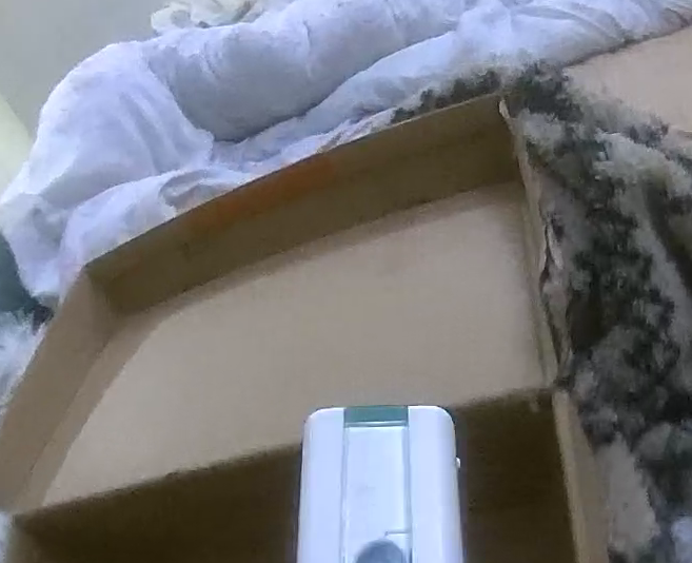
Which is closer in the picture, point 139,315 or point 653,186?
point 653,186

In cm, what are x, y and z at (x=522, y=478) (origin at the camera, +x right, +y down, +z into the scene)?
(7.3, 8.0, 25.1)

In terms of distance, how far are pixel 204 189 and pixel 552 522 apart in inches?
17.84

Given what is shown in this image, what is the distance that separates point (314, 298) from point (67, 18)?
5.436 feet

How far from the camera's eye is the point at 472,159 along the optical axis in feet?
1.13

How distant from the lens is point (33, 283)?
61.7cm

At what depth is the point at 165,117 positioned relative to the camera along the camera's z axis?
747mm

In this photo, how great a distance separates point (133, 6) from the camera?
1571 millimetres

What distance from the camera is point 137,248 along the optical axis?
16.17 inches

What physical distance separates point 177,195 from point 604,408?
17.12 inches

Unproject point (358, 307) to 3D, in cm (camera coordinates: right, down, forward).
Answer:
(0.6, 1.2, 29.4)

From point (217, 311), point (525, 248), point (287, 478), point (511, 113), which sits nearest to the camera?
point (287, 478)

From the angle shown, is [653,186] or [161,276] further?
[161,276]

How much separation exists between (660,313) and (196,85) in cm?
78.6

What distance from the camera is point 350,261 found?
33.5 centimetres

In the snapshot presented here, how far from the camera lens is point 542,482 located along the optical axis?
0.26m

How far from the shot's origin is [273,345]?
300 millimetres

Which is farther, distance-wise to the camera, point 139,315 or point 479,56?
point 479,56

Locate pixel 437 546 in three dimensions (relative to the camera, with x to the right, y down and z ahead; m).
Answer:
(0.012, 0.034, 0.078)

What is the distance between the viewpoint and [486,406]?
0.21 meters

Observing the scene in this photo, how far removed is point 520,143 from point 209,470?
195 millimetres

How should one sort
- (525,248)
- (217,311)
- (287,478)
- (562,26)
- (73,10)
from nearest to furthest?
(287,478) < (525,248) < (217,311) < (562,26) < (73,10)

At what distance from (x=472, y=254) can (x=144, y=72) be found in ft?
2.04
